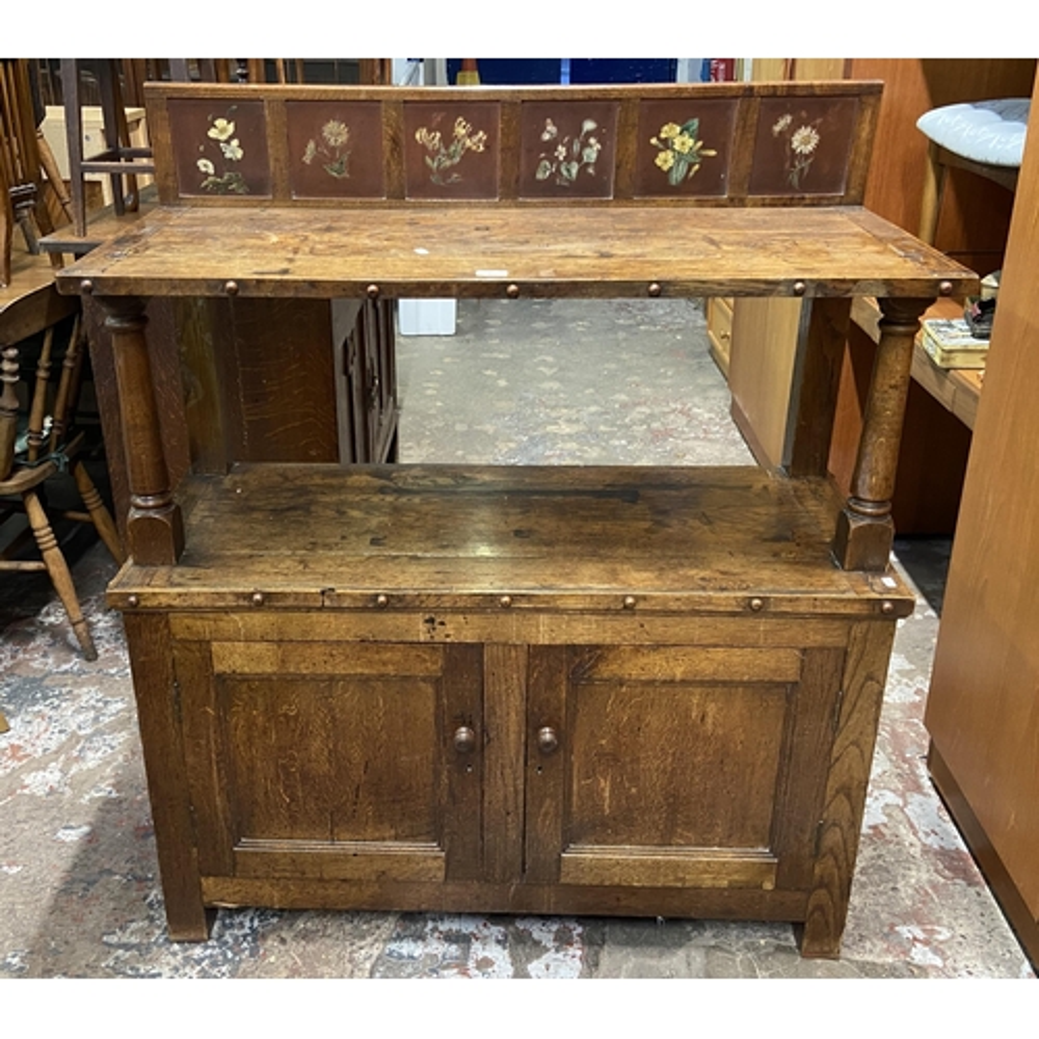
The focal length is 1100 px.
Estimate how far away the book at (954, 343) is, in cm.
259.4
